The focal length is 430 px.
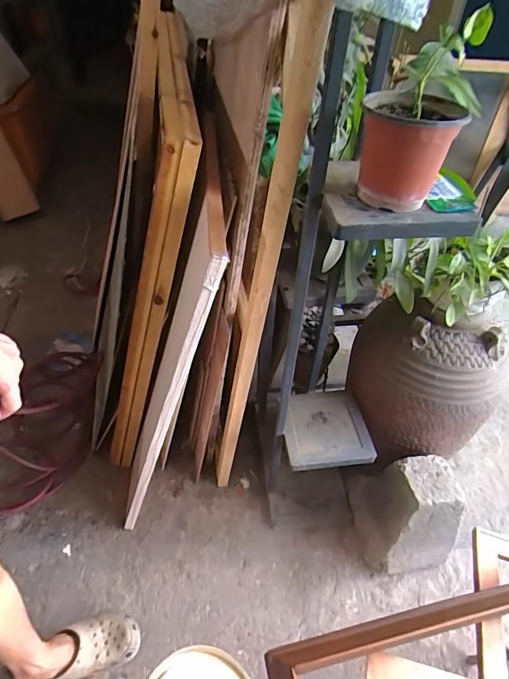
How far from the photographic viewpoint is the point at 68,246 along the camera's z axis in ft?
6.45

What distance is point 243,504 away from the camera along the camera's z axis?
4.135 feet

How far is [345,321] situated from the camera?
1254 mm

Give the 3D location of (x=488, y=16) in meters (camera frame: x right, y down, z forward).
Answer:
(0.272, -0.376, 0.500)

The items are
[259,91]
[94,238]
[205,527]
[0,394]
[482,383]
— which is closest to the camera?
[0,394]

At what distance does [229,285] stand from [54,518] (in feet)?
2.76

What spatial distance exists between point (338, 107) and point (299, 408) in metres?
0.69

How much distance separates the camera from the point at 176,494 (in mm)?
1253

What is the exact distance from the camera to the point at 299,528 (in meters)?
1.20

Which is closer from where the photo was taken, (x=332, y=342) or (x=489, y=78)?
(x=332, y=342)

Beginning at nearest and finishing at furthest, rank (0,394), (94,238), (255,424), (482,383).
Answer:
(0,394)
(482,383)
(255,424)
(94,238)

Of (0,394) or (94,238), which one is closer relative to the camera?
(0,394)

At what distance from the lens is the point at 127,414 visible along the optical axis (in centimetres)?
116.7

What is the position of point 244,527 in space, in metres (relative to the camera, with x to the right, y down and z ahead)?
(-0.026, 0.522, 1.209)

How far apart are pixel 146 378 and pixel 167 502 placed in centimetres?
41.2

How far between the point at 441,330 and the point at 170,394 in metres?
0.60

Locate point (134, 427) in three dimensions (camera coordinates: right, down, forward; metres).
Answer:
(-0.327, 0.242, 1.193)

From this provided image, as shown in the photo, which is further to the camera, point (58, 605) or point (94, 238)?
point (94, 238)

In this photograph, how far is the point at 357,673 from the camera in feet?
3.24

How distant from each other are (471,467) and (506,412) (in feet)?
1.00

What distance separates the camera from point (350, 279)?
0.86m

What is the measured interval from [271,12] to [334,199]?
26.1 centimetres

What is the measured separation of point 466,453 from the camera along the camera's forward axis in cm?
142.7
